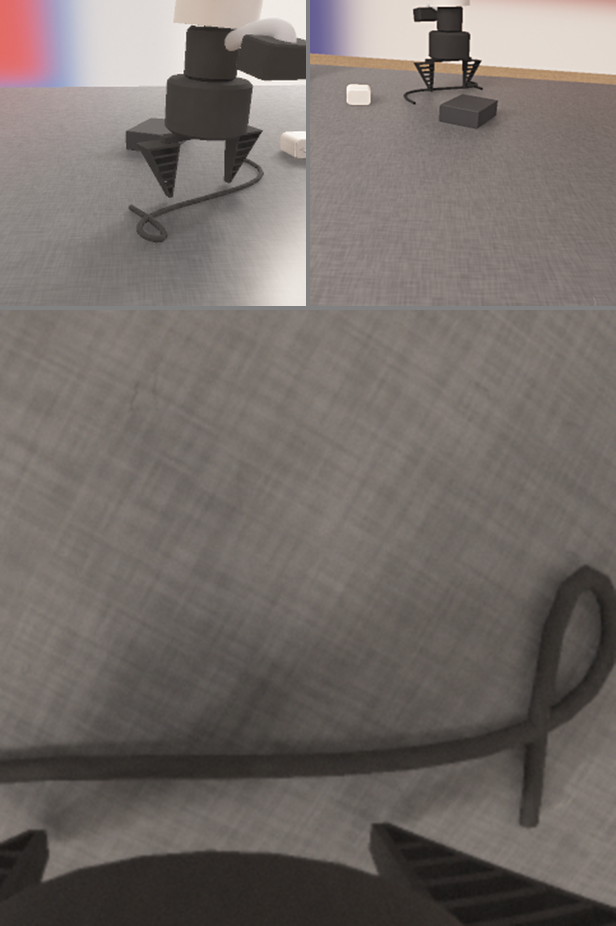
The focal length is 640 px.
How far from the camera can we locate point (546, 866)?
0.144m

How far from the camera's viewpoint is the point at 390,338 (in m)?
0.108

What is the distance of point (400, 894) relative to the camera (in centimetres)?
5.7

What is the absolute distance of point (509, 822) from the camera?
0.138 meters

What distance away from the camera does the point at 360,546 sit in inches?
4.56
